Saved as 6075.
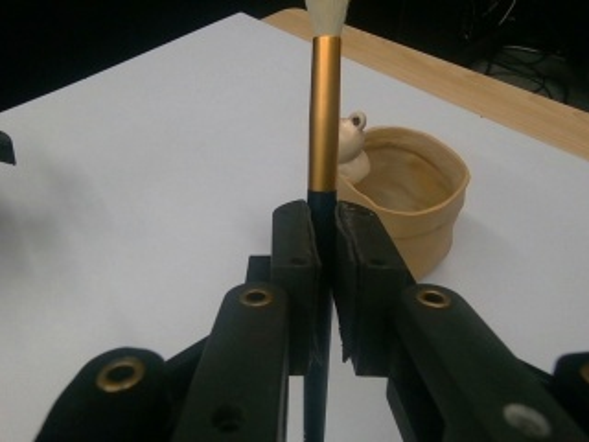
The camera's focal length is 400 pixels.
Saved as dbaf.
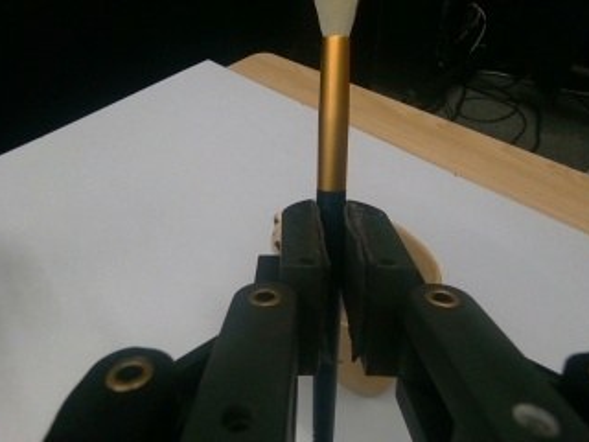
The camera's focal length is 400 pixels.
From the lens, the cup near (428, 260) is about 0.204 metres away.
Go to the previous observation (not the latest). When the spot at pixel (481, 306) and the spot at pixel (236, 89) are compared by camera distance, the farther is the spot at pixel (236, 89).
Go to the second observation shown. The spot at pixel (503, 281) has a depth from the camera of 0.278 metres.
